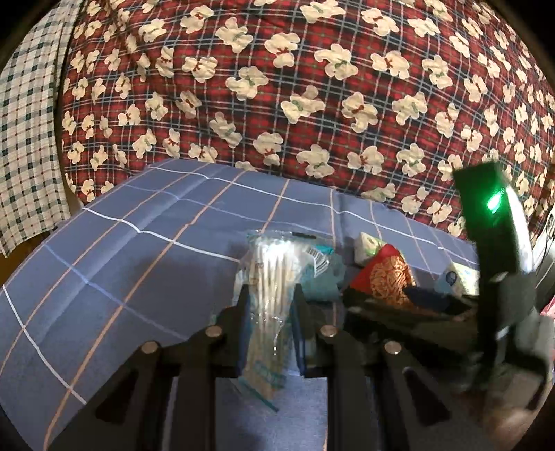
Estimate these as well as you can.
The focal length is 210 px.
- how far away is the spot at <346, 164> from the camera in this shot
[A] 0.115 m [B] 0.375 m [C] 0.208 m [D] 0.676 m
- B
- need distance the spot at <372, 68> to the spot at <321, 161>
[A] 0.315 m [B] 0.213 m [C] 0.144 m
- B
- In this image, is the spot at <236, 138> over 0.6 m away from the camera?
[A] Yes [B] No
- B
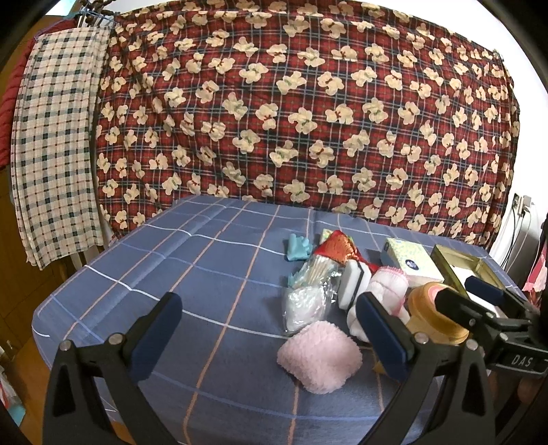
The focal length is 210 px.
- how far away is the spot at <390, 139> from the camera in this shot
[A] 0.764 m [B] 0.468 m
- B
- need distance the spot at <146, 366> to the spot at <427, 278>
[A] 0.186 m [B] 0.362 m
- B
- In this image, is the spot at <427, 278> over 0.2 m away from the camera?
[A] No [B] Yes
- B
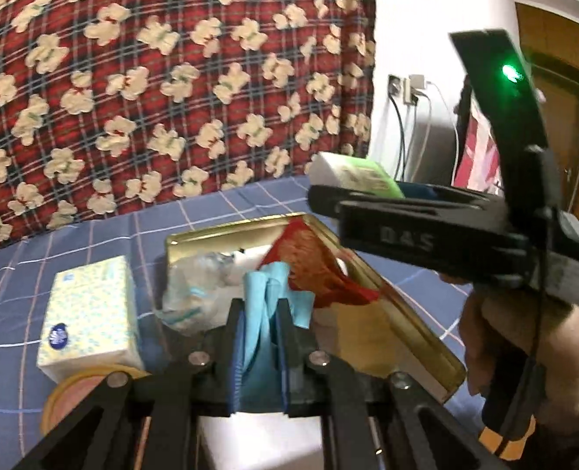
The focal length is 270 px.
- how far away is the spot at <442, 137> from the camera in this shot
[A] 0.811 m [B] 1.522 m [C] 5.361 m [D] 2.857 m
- A
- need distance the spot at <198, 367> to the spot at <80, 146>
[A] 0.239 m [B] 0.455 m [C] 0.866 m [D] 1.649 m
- B
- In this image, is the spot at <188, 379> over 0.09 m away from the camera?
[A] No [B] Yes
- A
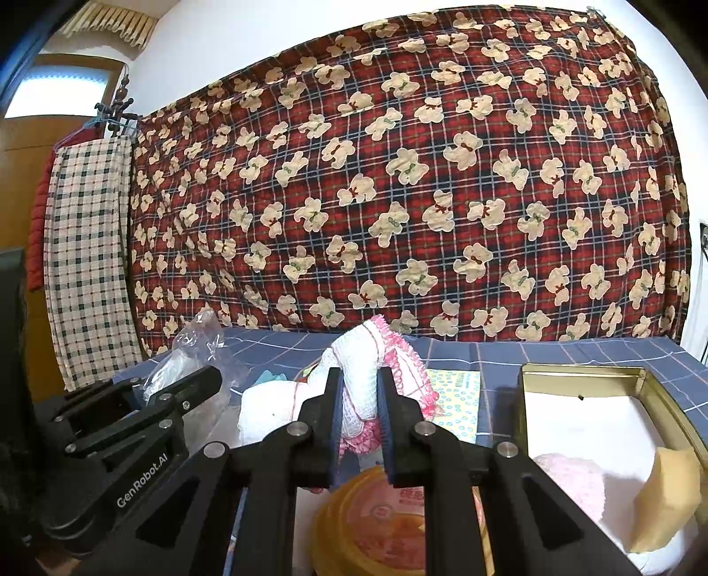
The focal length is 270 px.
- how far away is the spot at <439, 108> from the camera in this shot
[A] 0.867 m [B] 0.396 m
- B
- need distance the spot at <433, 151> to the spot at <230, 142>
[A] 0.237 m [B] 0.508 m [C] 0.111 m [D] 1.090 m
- B
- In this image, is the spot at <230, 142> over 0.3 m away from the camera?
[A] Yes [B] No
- A
